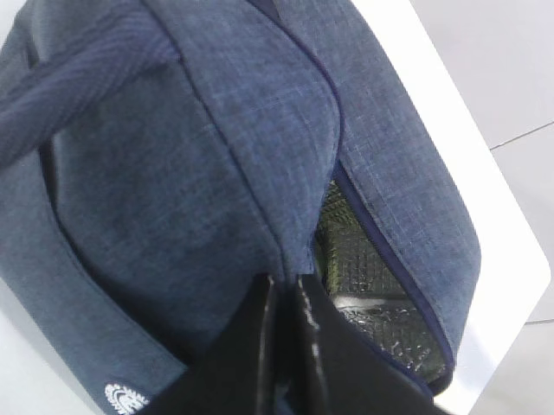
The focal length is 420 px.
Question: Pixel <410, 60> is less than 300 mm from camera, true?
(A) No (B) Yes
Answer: (A)

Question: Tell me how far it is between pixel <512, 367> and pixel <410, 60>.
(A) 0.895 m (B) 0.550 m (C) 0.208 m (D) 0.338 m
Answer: (A)

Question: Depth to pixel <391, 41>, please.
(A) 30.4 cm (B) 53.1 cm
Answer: (B)

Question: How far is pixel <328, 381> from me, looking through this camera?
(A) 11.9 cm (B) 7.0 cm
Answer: (B)

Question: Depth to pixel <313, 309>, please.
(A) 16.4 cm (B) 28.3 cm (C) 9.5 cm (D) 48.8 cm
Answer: (C)

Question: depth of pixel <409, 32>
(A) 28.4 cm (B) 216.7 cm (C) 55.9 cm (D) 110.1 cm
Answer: (C)

